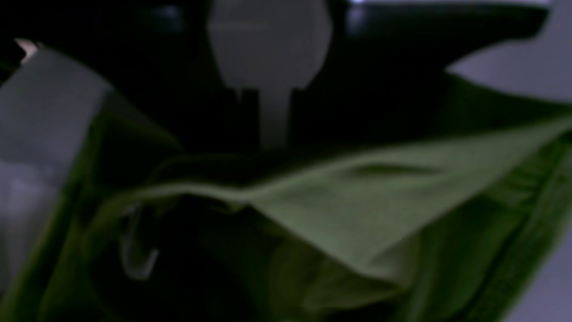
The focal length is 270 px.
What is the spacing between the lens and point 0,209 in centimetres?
11.3

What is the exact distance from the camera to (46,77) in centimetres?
11.7

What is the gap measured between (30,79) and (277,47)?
115mm

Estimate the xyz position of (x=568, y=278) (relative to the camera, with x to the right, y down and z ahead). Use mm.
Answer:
(171, 71, 172)

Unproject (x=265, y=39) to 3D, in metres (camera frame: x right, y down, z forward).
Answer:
(-0.011, -0.064, 0.142)

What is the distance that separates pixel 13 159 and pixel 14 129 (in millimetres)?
13

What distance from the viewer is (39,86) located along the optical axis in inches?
4.59

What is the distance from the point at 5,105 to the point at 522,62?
0.875 feet

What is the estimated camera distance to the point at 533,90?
0.170 metres

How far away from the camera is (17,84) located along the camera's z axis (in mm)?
115

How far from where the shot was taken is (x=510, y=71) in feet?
0.547

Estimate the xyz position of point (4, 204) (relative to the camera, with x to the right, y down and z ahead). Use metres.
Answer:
(-0.122, 0.019, 0.113)

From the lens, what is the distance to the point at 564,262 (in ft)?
0.561

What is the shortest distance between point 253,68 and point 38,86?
97mm

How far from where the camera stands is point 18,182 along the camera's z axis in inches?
4.49

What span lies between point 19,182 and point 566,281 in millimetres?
298

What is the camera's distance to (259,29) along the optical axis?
14.1 centimetres
